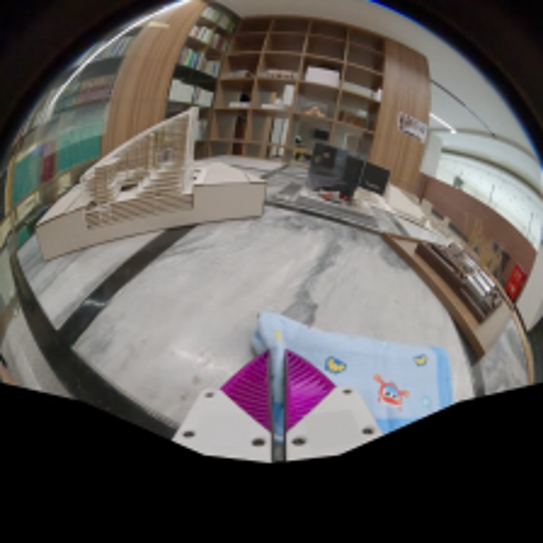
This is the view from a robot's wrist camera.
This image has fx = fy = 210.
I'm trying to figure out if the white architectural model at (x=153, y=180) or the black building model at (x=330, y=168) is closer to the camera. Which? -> the white architectural model
